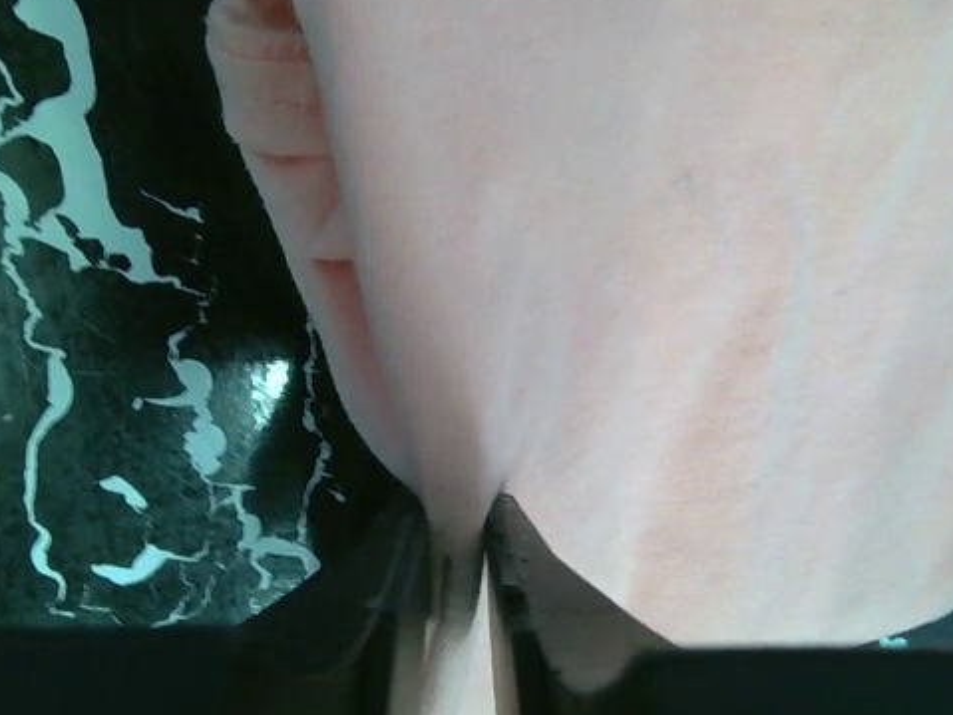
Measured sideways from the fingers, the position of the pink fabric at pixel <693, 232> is 5 cm to the right.
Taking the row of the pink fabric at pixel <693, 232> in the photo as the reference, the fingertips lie below it.
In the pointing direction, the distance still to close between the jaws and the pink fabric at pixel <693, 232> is 6 cm.
